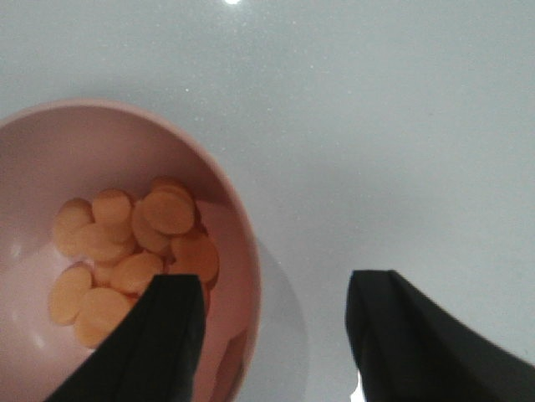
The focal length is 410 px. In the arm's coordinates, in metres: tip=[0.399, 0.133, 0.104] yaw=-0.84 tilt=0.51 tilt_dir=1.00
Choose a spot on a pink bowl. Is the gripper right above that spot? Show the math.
Pink bowl: pixel (65, 150)
Spot straight below the gripper: (300, 279)
Gap right in the image: about -0.092 m
Gap up in the image: about 0.058 m
Image right, in the arm's axes = (cos(yaw), sin(yaw)) = (cos(-0.84), sin(-0.84)) = (0.667, -0.745)
Image up, in the arm's axes = (-sin(yaw), cos(yaw)) = (0.745, 0.667)
Move = gap right * image right + gap up * image up = -0.092 * (0.667, -0.745) + 0.058 * (0.745, 0.667) = (-0.018, 0.107) m
Target = tip + move = (0.399, 0.133) + (-0.018, 0.107) = (0.381, 0.240) m
Distance to move = sqrt((-0.018)^2 + 0.107^2) = 0.109 m
Lined up (within 0.02 m)? 0.109 >= 0.02, so no
